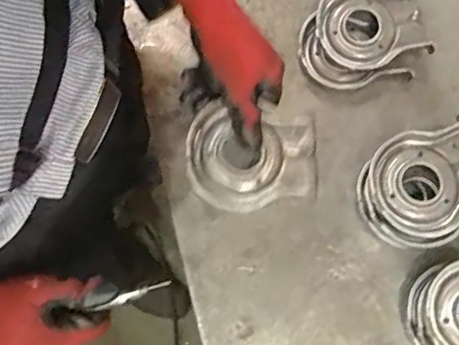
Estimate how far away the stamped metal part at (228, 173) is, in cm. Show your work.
Endpoints: (185, 154), (315, 154)
True size ≈ 12.4 cm
Apparent size = 315 − 185 = 130 px
Focal length ≈ 500 px
Distance from the camera = focal length × true size / apparent size = 500 × 12.4 / 130 = 47.7 cm
